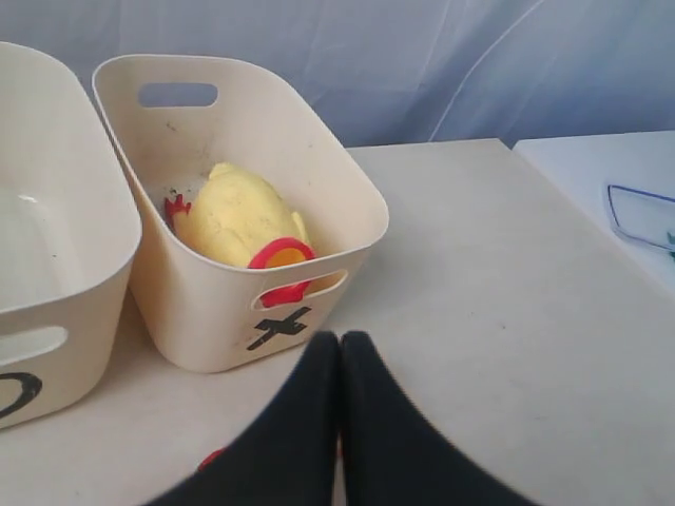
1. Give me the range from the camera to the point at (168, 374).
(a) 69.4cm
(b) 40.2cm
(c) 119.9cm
b
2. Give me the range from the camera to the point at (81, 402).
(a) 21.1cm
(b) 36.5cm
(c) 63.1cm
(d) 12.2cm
b
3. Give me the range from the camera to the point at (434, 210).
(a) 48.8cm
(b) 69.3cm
b
